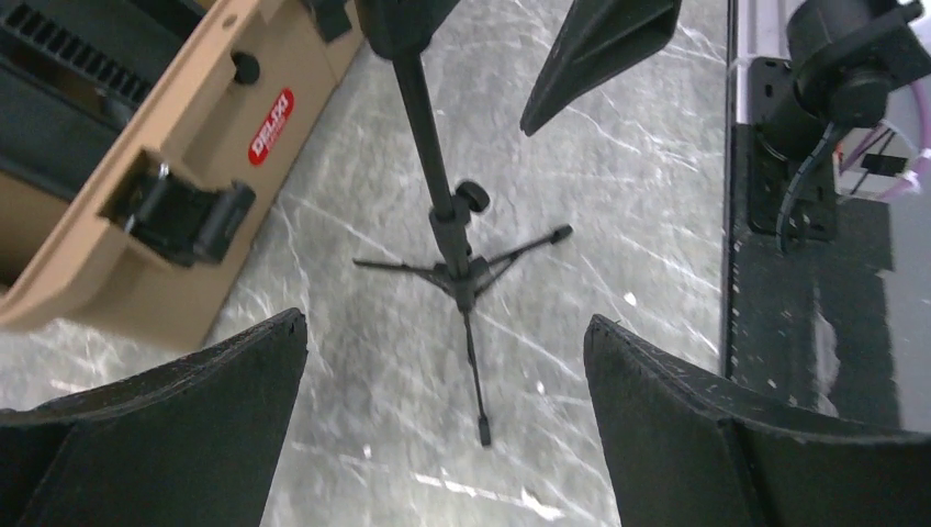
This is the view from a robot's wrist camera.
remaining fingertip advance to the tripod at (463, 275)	11.7 centimetres
